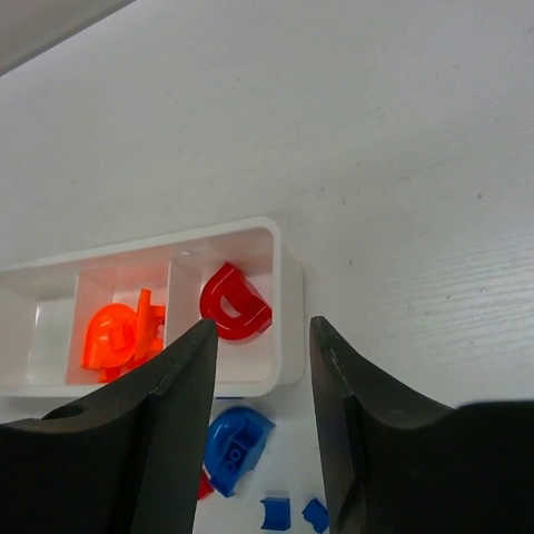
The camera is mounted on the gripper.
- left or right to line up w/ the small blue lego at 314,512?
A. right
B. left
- A.
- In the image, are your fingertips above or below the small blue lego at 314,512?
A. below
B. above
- B.
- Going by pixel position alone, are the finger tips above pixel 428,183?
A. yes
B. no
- B.
